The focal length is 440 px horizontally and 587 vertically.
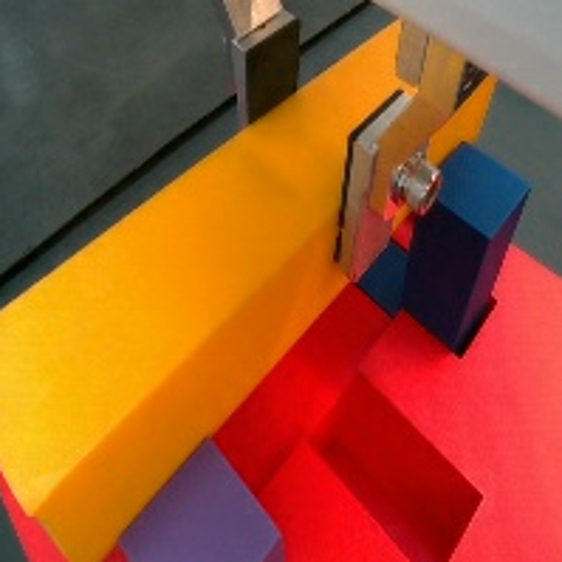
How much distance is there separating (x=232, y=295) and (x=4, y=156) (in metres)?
0.270

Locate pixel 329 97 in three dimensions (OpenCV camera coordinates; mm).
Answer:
(16, -46, 147)

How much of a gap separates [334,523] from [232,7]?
0.443 ft

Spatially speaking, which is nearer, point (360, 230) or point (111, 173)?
point (360, 230)

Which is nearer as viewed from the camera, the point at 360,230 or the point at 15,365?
the point at 15,365

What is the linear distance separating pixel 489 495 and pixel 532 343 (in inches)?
2.39

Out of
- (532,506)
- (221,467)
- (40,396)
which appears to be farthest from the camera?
(532,506)

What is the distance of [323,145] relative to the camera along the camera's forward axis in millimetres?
135

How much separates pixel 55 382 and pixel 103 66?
0.289 metres

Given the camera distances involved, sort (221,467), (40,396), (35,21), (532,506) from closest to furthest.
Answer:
1. (40,396)
2. (221,467)
3. (532,506)
4. (35,21)

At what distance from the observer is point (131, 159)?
0.342 meters

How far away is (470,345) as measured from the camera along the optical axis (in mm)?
197

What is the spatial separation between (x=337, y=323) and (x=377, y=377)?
0.111 ft

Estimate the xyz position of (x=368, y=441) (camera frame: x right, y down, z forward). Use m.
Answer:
(0.042, 0.058, 0.210)

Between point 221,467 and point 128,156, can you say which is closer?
point 221,467

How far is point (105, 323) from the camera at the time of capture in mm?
101

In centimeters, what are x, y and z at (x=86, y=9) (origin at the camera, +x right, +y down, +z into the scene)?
(-14.4, -15.1, 32.8)

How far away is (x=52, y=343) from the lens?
98 mm

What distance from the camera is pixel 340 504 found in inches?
6.52

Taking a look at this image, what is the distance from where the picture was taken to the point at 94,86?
330mm

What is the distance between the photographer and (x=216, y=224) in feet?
0.384

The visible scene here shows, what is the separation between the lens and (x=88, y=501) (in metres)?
0.092

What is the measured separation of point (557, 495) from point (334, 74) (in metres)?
0.143
